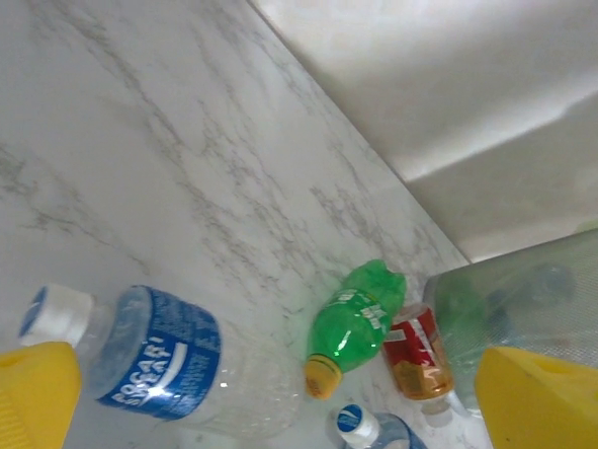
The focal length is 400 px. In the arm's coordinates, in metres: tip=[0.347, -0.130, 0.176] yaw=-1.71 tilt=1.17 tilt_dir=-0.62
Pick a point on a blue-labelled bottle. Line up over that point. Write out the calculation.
Blue-labelled bottle: pixel (152, 355)
Where the gripper would land: (36, 392)
Error right in the picture ≈ 0.026 m
Error up in the picture ≈ 0.016 m
Picture right, in the arm's axes = (cos(yaw), sin(yaw)) = (cos(-1.71), sin(-1.71)) = (-0.139, -0.990)
Picture up, in the arm's axes = (-sin(yaw), cos(yaw)) = (0.990, -0.139)
Move = error right · picture right + error up · picture up = 0.026 · (-0.139, -0.990) + 0.016 · (0.990, -0.139) = (0.012, -0.028) m
New position = tip + move = (0.347, -0.130) + (0.012, -0.028) = (0.359, -0.158) m
Distance to move = √(0.012² + (-0.028)²) = 0.030 m
Already lined up (within 0.02 m)? 0.030 ≥ 0.02, so no
